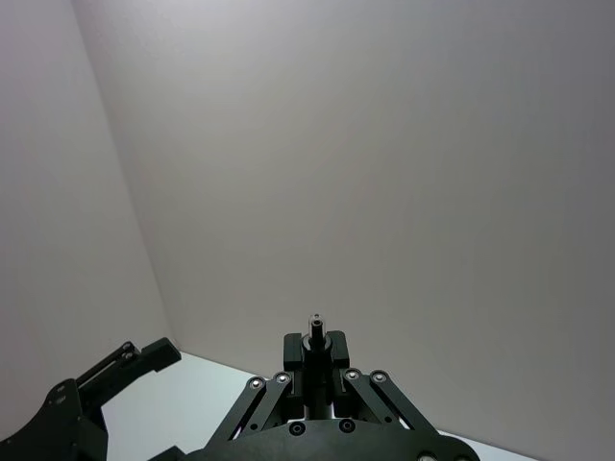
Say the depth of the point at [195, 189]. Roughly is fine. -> Approximately 75 cm
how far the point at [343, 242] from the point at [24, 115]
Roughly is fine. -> Approximately 72 cm
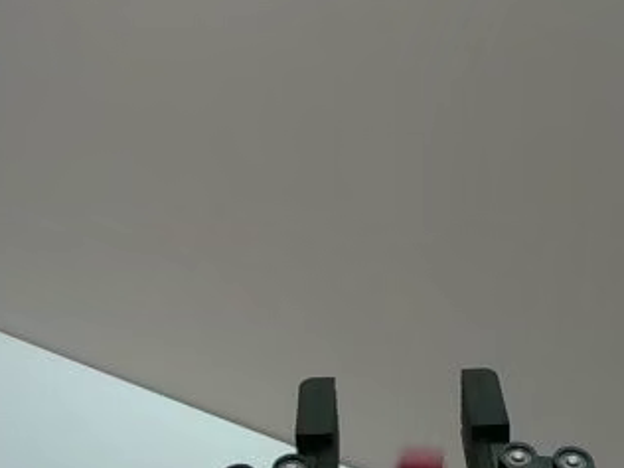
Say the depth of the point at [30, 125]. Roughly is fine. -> Approximately 63 cm
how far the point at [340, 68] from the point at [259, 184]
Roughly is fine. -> Approximately 10 cm
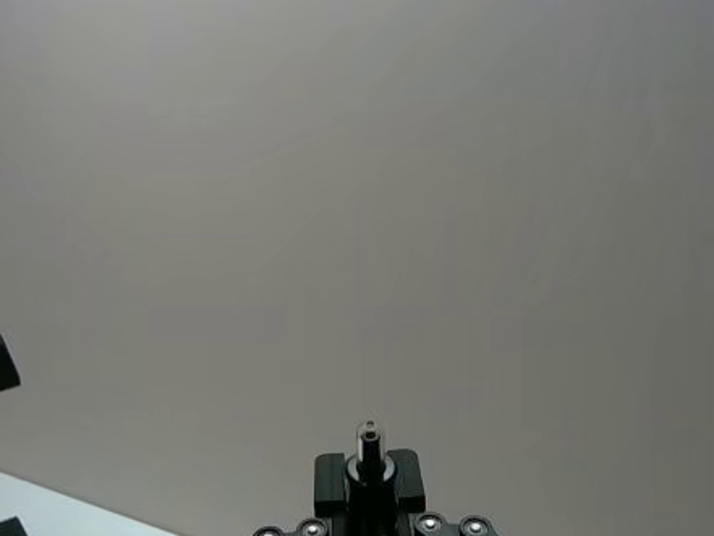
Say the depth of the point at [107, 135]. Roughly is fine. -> Approximately 63 cm
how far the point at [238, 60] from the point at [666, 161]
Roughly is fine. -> Approximately 34 cm
